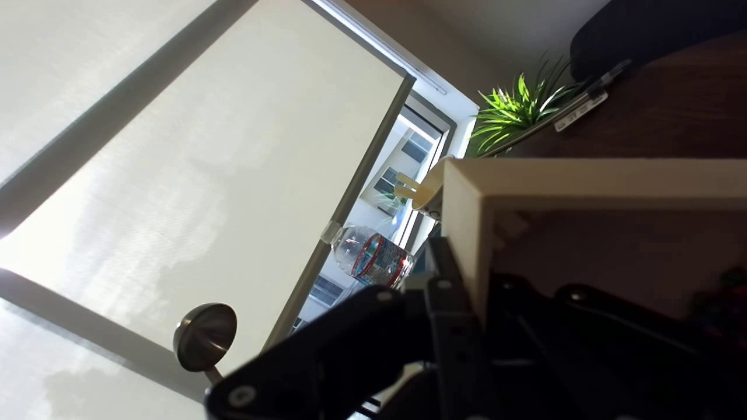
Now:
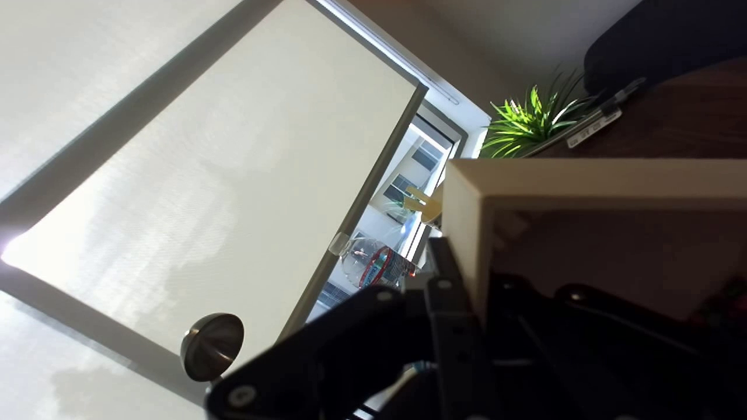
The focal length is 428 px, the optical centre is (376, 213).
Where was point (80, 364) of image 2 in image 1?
[73, 365]
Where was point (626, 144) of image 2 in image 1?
[613, 126]
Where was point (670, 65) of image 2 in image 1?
[655, 49]
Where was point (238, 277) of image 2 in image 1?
[231, 272]
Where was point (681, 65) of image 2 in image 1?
[665, 50]
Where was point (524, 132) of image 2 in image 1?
[512, 120]
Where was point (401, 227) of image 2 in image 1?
[392, 219]
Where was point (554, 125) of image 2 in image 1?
[542, 112]
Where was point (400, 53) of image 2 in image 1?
[387, 44]
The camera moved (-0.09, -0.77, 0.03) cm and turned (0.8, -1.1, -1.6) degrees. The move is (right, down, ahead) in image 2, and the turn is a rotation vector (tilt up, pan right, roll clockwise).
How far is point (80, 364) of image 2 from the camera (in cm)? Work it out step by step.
Match in image 1: (73, 365)
Lens distortion: small
Without the rotation = (73, 365) rotated by (-0.8, 1.1, 1.6) degrees = (80, 361)
Shift in y = 361 - 364 = -3 px, too small to triangulate
Depth by eye ≈ 93.6 cm
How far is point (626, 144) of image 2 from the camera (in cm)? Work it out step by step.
Match in image 1: (613, 126)
Lens distortion: small
Without the rotation = (613, 126) rotated by (-0.8, 1.1, 1.6) degrees = (625, 138)
Shift in y = 138 - 144 = -6 px, too small to triangulate
Depth by eye ≈ 50.4 cm
